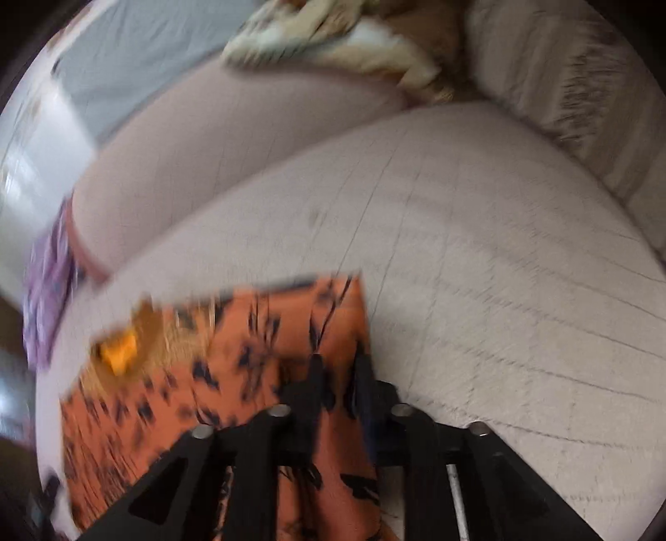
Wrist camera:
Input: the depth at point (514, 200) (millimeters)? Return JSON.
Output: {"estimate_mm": 159}
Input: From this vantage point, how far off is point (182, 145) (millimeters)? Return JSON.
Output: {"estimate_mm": 265}
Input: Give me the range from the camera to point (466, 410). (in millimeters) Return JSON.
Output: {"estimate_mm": 112}
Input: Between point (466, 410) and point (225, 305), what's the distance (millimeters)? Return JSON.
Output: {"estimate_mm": 172}
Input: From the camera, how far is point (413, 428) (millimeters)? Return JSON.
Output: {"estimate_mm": 66}
